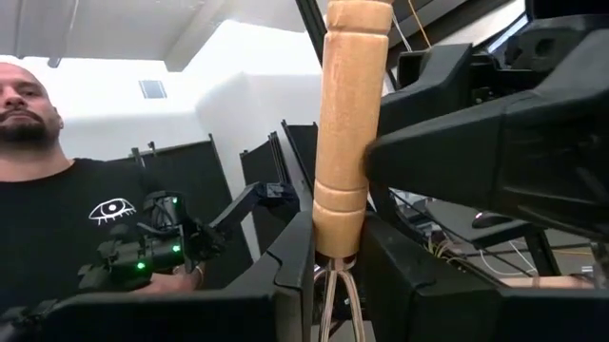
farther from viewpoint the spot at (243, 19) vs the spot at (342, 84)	The spot at (243, 19).
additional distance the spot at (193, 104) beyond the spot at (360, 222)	3.48 m.
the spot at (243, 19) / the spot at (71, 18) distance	1.54 m.
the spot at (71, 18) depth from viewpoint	2.59 m.
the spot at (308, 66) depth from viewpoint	3.67 m.
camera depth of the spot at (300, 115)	3.34 m.
